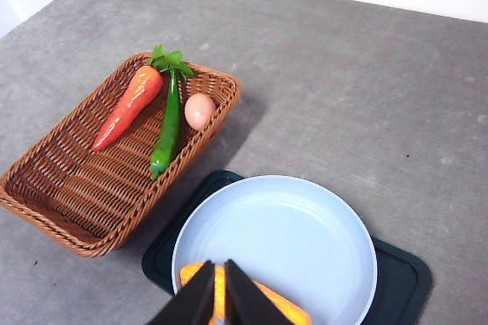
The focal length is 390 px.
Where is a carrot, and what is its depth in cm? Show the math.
Position in the image: (128, 106)
Edges: (106, 147), (155, 69)
Size in pixels = √((155 − 106)² + (147 − 69)²) = 92 px
Real size ≈ 12.9 cm
Distance = focal length × real size / size in pixels = 390 × 12.9 / 92 = 54.7 cm
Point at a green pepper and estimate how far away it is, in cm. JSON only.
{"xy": [167, 127], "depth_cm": 51.3}
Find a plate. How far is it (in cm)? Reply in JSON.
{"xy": [280, 230], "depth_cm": 43.1}
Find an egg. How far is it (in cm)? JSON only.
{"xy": [198, 110], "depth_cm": 50.7}
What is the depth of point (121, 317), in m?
0.409
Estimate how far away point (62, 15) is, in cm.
83.2
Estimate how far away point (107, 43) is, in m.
0.733
